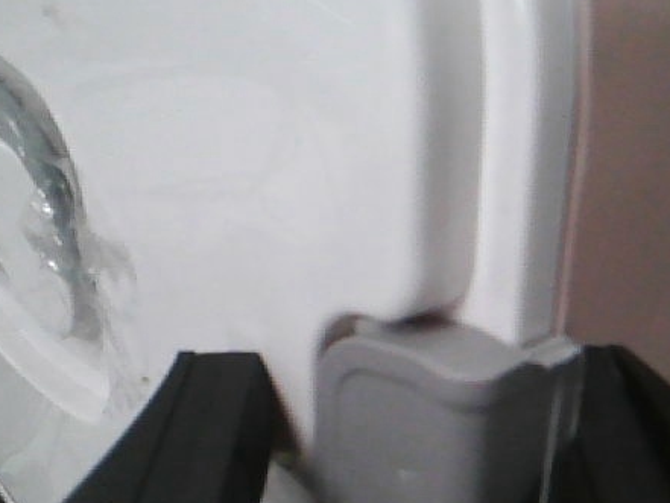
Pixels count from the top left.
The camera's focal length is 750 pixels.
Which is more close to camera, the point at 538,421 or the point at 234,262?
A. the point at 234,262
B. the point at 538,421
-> B.
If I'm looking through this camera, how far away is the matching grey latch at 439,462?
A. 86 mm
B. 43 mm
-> A.
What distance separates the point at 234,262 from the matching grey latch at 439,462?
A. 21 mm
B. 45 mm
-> B.
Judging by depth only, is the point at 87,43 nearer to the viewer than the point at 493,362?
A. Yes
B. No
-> B.
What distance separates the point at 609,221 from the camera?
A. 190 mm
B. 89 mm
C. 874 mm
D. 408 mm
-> B.
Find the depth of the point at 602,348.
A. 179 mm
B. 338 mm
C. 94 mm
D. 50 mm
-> C.
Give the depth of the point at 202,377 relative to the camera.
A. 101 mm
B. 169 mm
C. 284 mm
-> A.
